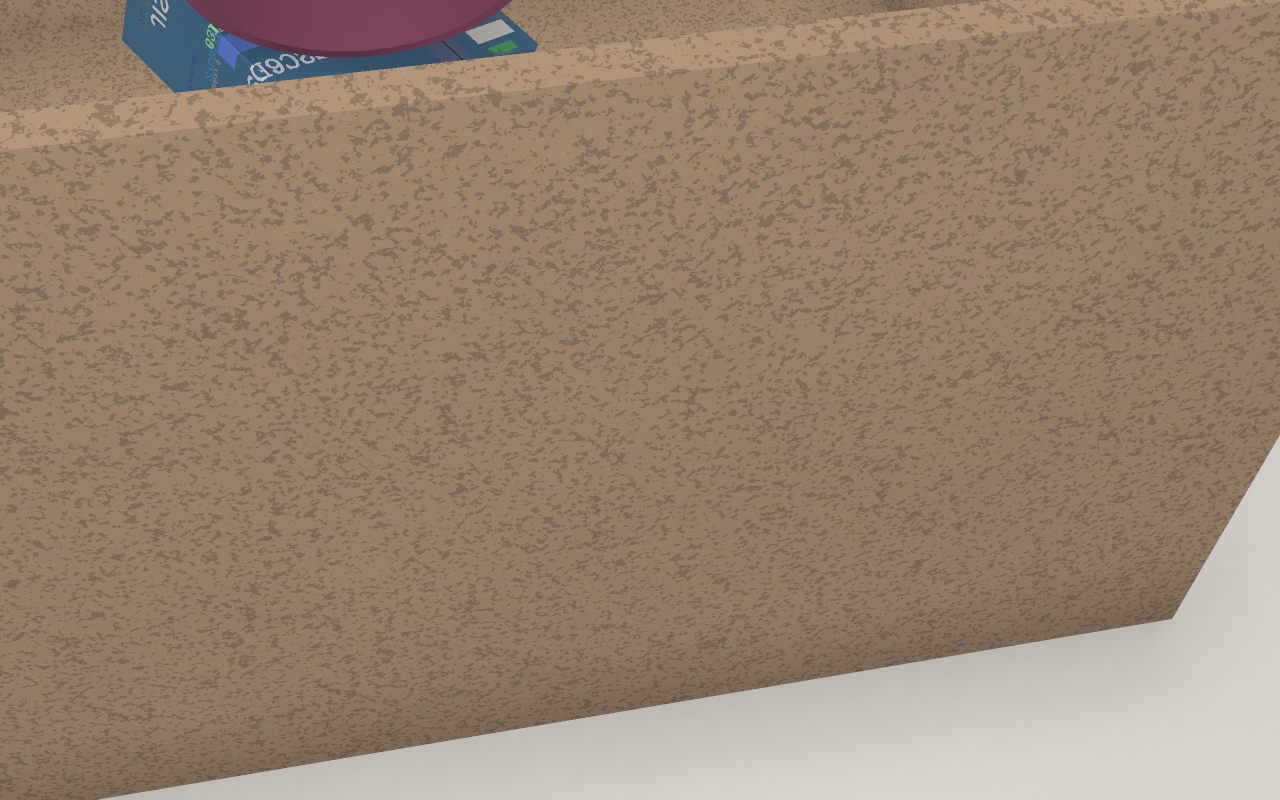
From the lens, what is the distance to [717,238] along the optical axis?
0.28 m

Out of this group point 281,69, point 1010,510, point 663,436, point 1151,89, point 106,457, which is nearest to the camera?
point 1151,89

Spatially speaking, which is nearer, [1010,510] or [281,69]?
[1010,510]

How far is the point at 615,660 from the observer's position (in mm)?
401

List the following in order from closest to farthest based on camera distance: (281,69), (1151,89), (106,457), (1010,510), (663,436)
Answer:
(1151,89) < (106,457) < (663,436) < (1010,510) < (281,69)

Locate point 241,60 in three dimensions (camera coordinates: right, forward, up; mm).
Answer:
(-102, 415, 87)

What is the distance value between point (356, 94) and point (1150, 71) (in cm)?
13.0

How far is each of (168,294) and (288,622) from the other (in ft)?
0.37

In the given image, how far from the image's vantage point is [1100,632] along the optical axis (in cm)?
44.2

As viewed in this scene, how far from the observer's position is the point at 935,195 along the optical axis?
28.4cm

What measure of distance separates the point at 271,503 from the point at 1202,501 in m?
0.22

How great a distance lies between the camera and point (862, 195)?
280mm

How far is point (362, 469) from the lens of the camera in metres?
0.32

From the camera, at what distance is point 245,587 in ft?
1.12

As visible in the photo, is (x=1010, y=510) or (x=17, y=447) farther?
(x=1010, y=510)

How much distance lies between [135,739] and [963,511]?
20.2cm

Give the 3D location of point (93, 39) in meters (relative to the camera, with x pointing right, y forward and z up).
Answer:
(-0.192, 0.570, 0.126)

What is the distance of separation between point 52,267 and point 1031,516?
0.23m

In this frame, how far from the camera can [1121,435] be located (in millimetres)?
361

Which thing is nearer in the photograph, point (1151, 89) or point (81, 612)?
point (1151, 89)

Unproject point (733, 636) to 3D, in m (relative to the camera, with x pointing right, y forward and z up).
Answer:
(0.023, 0.403, -0.059)

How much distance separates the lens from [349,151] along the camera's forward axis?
0.25 metres

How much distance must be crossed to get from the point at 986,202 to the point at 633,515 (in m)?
0.11
